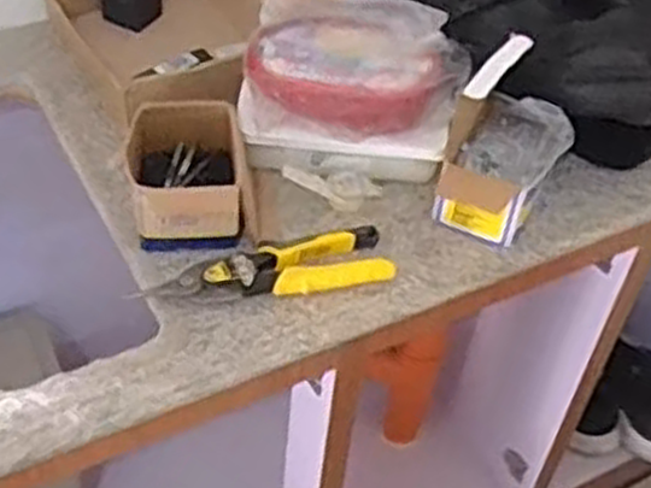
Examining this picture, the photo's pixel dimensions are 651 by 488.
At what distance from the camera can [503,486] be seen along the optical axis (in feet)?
4.985

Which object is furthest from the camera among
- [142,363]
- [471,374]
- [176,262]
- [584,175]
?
[471,374]

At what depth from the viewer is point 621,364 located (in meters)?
1.651

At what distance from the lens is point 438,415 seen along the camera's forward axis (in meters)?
1.571

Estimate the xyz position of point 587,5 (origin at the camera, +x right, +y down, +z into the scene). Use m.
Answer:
(0.254, -0.234, 0.957)

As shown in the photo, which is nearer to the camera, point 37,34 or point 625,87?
point 625,87

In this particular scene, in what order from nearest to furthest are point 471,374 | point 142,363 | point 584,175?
point 142,363 → point 584,175 → point 471,374

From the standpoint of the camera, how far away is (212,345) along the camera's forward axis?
32.23 inches

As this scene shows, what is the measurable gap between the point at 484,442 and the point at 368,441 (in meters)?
0.210

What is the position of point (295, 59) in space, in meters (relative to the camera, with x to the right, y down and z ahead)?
(-0.029, -0.183, 0.937)

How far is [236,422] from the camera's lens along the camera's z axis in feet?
4.806

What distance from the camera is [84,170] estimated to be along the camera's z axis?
3.032 feet

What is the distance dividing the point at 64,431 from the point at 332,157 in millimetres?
372

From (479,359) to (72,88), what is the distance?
0.766m

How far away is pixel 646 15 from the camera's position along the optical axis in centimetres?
102.0

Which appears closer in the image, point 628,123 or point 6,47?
point 628,123

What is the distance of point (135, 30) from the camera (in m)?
1.117

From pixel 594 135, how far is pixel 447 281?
209 mm

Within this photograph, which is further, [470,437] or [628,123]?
[470,437]

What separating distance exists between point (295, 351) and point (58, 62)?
46.7 cm

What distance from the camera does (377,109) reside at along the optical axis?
2.977ft

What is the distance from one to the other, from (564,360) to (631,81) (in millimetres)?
494

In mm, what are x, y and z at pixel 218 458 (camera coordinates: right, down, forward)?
(-165, 329, 1462)
